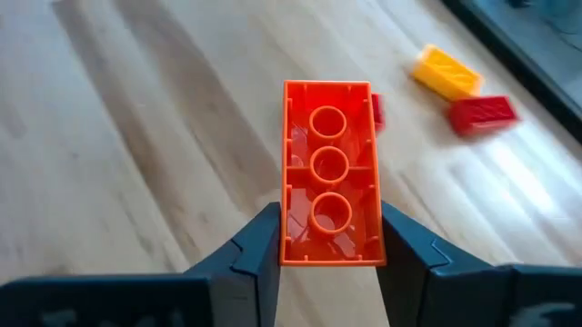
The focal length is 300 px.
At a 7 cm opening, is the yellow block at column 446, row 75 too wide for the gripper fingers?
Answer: no
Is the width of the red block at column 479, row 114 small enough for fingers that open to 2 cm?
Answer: no
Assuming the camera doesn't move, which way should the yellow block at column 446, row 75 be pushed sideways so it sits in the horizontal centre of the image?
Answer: left
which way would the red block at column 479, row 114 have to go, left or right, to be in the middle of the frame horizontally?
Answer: left
